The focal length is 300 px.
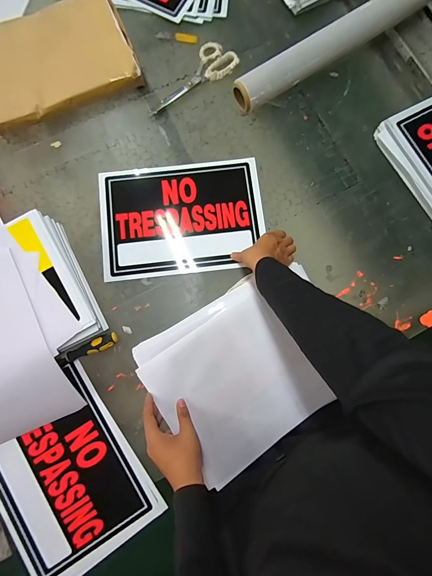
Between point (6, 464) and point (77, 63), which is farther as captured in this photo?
point (77, 63)

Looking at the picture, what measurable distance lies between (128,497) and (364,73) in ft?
3.57

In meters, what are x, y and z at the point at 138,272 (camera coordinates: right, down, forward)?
(-0.165, -0.033, 0.645)

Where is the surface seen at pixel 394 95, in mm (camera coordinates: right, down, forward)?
(438, -471, 737)

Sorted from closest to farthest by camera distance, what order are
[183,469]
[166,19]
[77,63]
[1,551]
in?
[183,469] → [1,551] → [77,63] → [166,19]

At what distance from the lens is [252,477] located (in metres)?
0.51

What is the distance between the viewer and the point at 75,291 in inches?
22.28

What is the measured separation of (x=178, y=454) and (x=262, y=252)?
0.36 metres

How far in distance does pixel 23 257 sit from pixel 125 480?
0.47 metres

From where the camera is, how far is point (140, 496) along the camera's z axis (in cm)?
56.6

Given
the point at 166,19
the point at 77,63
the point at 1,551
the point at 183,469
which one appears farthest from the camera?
the point at 166,19

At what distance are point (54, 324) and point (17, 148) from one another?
17.50 inches

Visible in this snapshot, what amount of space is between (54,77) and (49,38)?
3.92 inches

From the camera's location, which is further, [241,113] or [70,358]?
[241,113]

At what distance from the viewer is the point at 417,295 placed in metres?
0.64

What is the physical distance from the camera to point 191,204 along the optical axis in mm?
673

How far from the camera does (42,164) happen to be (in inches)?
27.12

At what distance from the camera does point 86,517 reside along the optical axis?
1.831ft

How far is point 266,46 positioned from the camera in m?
0.75

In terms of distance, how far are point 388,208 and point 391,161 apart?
11.3 cm

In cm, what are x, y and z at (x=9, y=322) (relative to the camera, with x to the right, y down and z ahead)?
(-48.4, 8.1, 70.5)

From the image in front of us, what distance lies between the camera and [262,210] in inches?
26.31
